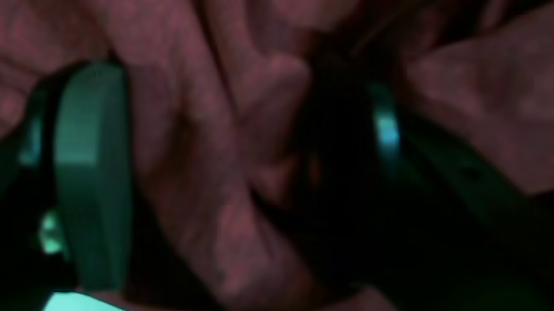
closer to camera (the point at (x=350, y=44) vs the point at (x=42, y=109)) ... The point at (x=42, y=109).
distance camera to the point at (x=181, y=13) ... 104 millimetres.
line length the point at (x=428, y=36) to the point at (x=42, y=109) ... 73 millimetres.
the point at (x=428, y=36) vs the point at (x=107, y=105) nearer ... The point at (x=107, y=105).
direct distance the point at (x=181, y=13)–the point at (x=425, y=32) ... 48 millimetres.
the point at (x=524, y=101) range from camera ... 108 millimetres.
